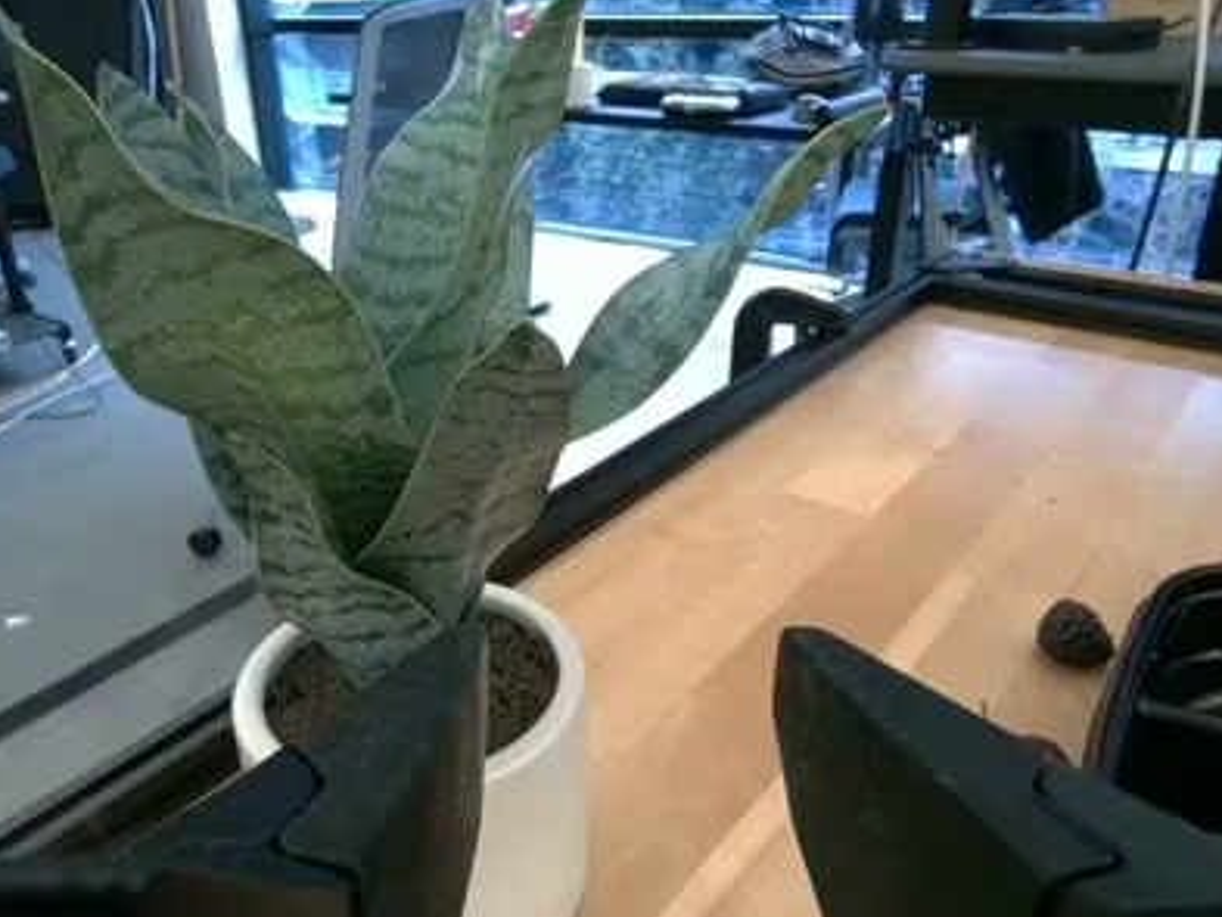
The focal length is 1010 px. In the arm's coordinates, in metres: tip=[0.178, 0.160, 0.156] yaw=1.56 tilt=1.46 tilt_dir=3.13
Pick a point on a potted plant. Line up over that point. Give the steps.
Potted plant: at (371, 387)
Going straight down, the gripper lands: below the picture
Offset right in the picture ≈ -0.043 m
Offset up in the picture ≈ 0.089 m
Picture right, in the arm's axes = (cos(yaw), sin(yaw)) = (cos(1.56), sin(1.56)) = (0.011, 1.000)
Picture up, in the arm's axes = (-sin(yaw), cos(yaw)) = (-1.000, 0.011)
Move = offset right · picture right + offset up · picture up = -0.043 · (0.011, 1.000) + 0.089 · (-1.000, 0.011) = (-0.089, -0.042) m
Target = tip + move = (0.178, 0.160) + (-0.089, -0.042) = (0.089, 0.118) m
Distance to move = √((-0.089)² + (-0.042)²) = 0.098 m
Lined up before the move (within 0.02 m)? 0.098 ≥ 0.02, so no
